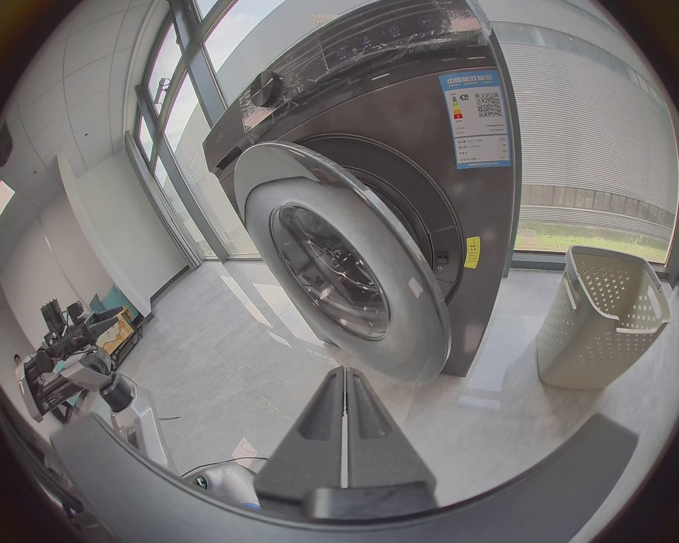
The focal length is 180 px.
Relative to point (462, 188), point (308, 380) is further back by 0.467 metres.
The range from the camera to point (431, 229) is 0.253 metres.
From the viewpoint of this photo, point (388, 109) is 0.168 metres away.
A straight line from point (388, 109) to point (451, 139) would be 0.081 metres long.
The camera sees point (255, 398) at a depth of 0.642 metres.
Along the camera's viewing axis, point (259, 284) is 1.456 metres out.
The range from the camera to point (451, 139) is 0.160 metres.
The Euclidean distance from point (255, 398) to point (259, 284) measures 0.976 metres.
